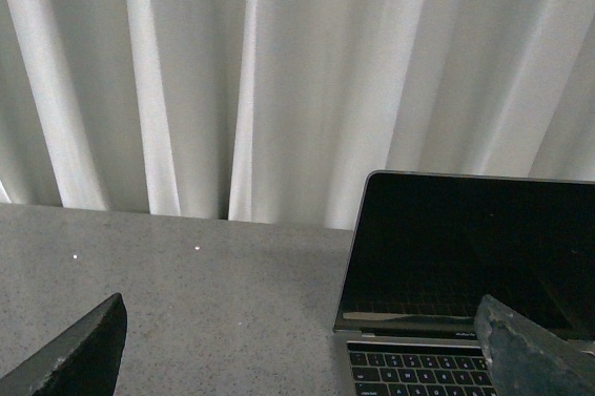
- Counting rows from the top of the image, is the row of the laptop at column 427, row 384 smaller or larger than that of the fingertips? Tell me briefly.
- The row number is larger for the laptop at column 427, row 384.
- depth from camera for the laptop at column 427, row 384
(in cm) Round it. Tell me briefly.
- 42 cm, roughly.
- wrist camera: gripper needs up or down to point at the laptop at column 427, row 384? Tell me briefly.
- Down, in the image.
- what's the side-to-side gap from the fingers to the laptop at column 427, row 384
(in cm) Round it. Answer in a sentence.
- My estimate is 16 cm to the right.
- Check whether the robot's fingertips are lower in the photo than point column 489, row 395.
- No.
